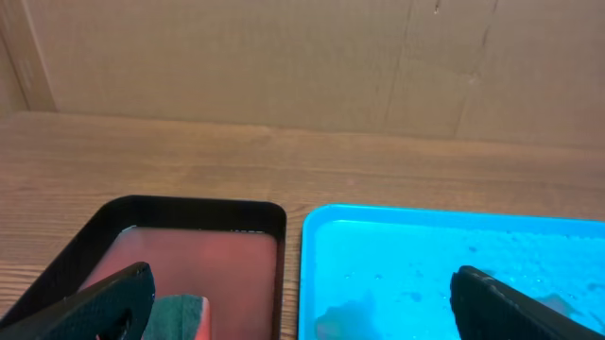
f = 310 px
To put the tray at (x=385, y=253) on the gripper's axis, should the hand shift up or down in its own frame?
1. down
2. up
1. down

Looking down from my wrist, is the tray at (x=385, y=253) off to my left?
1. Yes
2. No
2. No

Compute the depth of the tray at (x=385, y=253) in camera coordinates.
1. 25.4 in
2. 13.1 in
2. 13.1 in

